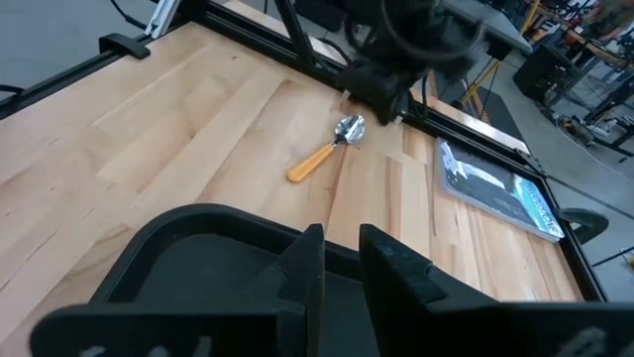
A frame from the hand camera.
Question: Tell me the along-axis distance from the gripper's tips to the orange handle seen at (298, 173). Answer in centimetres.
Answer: Roughly 28.2 centimetres.

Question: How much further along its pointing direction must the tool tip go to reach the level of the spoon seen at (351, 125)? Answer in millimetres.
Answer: Around 401 millimetres to go.

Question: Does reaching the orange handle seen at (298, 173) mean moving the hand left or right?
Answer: Left, as far as I can tell.

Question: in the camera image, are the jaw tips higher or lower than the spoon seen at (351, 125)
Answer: The jaw tips are lower in the camera image.

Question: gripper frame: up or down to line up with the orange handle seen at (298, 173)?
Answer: Move down.

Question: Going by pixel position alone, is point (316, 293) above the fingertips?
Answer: No.

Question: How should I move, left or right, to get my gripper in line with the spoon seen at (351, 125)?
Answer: Right, as far as I can tell.

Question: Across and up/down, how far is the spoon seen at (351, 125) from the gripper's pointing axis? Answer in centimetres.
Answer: Move the gripper 4.4 centimetres to the right and 4.0 centimetres down.

